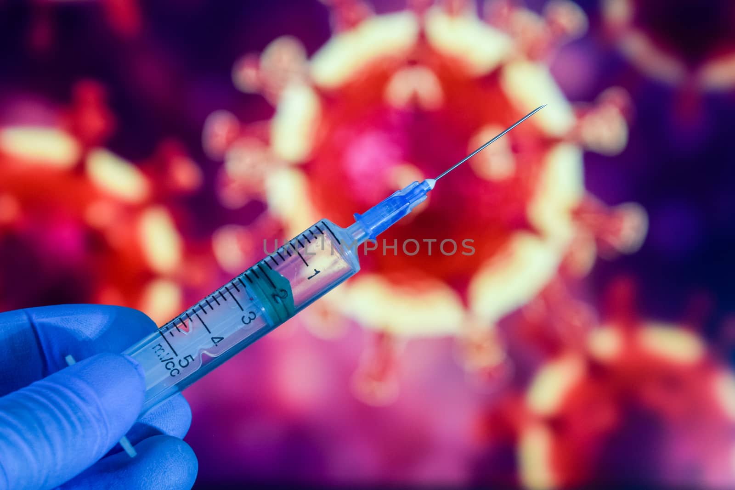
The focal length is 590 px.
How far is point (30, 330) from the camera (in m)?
0.129
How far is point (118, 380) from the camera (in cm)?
11.1
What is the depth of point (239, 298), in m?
0.126
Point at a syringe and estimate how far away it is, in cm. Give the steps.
Location: (268, 294)
Edges: (148, 376), (542, 106)
Size in the image = √((542 − 148)² + (376 − 106)²) = 478 px
True size ≈ 10.3 cm
Depth = focal length × true size ÷ size in the image = 590 × 10.3 ÷ 478 = 12.7 cm
